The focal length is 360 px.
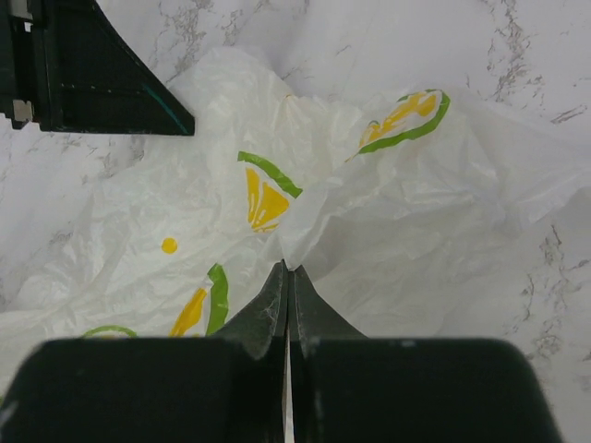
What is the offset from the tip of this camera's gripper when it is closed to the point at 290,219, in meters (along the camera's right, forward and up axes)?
(0.000, 0.014, 0.022)

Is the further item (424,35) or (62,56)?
(424,35)

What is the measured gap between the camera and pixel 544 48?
215mm

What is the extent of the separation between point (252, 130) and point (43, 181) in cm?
25.2

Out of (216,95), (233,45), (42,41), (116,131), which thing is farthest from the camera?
(233,45)

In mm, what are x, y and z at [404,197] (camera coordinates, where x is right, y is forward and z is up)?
(53, 172, 12)

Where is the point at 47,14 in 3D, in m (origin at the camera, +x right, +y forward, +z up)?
(-0.119, 0.172, 0.100)

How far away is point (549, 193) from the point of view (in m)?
0.180

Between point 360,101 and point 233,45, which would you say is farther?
point 233,45

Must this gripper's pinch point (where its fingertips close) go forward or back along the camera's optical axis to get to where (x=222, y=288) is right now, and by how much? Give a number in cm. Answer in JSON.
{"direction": "forward", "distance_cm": 5.7}

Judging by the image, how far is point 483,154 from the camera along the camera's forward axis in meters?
0.180

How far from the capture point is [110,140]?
330 millimetres

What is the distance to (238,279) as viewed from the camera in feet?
0.663

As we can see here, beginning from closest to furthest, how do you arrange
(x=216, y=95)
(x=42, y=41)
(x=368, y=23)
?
1. (x=42, y=41)
2. (x=216, y=95)
3. (x=368, y=23)

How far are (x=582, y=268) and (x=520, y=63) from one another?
0.414ft

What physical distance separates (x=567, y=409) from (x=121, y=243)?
29.1cm

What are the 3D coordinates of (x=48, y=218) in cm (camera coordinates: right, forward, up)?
(-23.2, 33.8, 0.4)

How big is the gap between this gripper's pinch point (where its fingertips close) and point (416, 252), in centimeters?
7.2

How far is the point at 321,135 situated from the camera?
0.690 feet

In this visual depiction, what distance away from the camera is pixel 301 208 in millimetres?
164

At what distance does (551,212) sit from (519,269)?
0.119 feet

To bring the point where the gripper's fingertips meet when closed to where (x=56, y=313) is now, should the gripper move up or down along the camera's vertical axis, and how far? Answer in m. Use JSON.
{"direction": "down", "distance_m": 0.049}

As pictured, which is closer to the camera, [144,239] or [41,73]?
[41,73]

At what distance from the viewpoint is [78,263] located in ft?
0.940

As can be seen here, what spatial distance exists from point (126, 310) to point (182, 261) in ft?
0.180

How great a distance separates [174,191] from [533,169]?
0.224 meters

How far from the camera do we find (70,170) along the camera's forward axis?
34.1 centimetres
